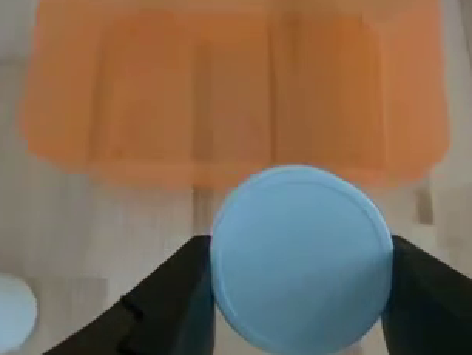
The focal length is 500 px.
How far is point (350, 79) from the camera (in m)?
0.295
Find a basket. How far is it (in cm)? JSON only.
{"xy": [230, 57], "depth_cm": 29.6}
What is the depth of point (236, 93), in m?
0.291
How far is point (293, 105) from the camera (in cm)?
29.0
